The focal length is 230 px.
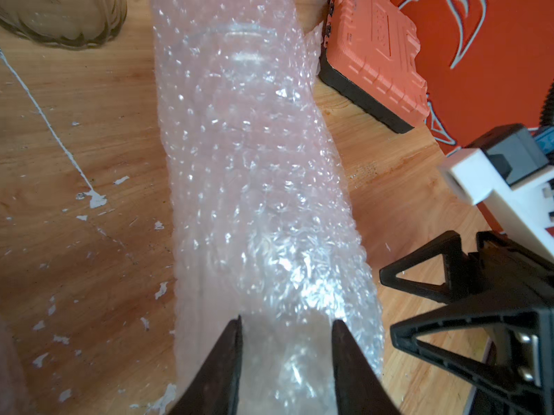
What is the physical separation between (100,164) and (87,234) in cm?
4.9

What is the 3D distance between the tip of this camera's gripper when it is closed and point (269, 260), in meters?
0.03

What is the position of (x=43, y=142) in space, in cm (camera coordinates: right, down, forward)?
(-15.6, -4.1, 16.3)

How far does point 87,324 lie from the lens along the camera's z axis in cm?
14.4

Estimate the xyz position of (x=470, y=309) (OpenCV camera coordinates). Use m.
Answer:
(0.113, 0.055, 0.132)

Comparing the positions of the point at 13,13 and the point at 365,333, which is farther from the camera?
the point at 13,13

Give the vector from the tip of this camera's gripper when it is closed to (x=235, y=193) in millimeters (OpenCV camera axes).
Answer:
(-23, -54, 9)

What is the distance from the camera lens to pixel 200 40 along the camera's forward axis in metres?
0.12

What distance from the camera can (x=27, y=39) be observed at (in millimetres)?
178

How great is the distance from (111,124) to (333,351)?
209 millimetres

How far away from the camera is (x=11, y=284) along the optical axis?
13.6 cm

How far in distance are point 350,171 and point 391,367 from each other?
202 mm

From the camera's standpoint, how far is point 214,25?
12.5 cm

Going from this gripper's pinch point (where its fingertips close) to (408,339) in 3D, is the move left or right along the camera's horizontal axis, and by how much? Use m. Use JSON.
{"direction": "right", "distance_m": 0.083}

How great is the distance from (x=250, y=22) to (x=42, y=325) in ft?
0.65

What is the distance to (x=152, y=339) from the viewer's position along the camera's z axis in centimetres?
15.5

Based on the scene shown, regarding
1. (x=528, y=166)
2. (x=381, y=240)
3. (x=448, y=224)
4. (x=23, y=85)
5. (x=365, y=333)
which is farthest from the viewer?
(x=448, y=224)

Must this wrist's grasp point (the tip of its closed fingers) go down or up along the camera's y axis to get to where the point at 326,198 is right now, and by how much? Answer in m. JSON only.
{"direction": "up", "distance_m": 0.052}

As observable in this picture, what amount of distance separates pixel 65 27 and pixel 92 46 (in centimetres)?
1.7

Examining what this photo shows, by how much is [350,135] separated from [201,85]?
0.816 feet

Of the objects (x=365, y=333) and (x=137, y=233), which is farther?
(x=137, y=233)

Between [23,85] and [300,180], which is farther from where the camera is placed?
[23,85]

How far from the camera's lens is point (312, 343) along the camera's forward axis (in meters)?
0.09

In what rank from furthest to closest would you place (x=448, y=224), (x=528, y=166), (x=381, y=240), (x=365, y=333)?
1. (x=448, y=224)
2. (x=381, y=240)
3. (x=528, y=166)
4. (x=365, y=333)

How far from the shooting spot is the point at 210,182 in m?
0.11

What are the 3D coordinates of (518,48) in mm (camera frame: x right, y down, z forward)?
(433, -268, 388)

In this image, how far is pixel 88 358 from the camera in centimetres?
14.0
